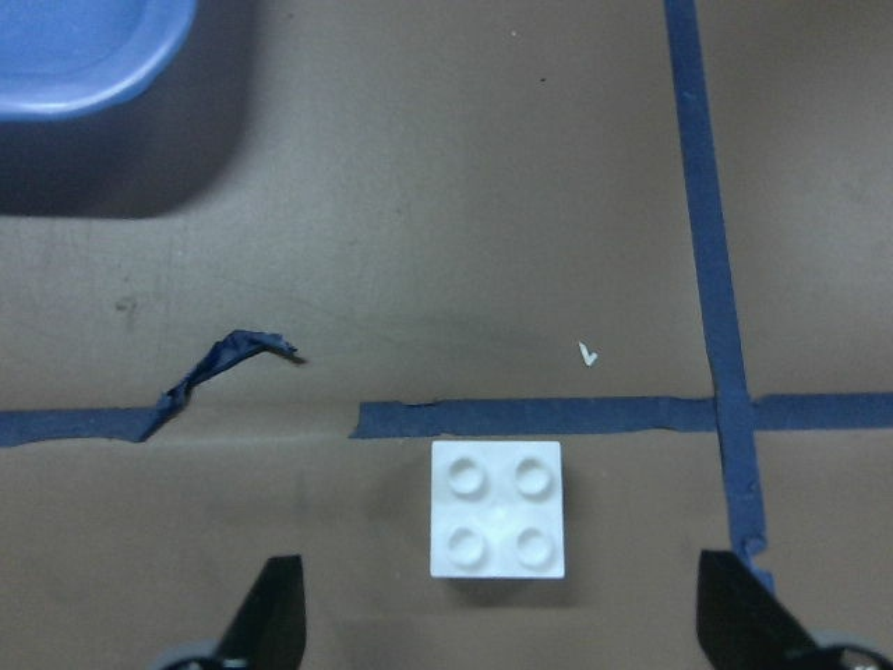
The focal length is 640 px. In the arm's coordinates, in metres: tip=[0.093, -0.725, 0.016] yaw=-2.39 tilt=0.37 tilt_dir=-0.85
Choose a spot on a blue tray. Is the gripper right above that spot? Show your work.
Blue tray: pixel (76, 56)
Spot straight below the gripper: (498, 573)
Error right in the image ≈ -0.129 m
Error up in the image ≈ 0.156 m
Image right, in the arm's axes = (cos(yaw), sin(yaw)) = (cos(-2.39), sin(-2.39)) = (-0.731, -0.683)
Image up, in the arm's axes = (-sin(yaw), cos(yaw)) = (0.683, -0.731)
Move = error right × image right + error up × image up = -0.129 × (-0.731, -0.683) + 0.156 × (0.683, -0.731) = (0.201, -0.026) m
Goal = tip + move = (0.093, -0.725) + (0.201, -0.026) = (0.294, -0.751) m
Length of the move = √(0.201² + (-0.026)²) = 0.203 m
Lined up (within 0.02 m)? 0.203 ≥ 0.02, so no
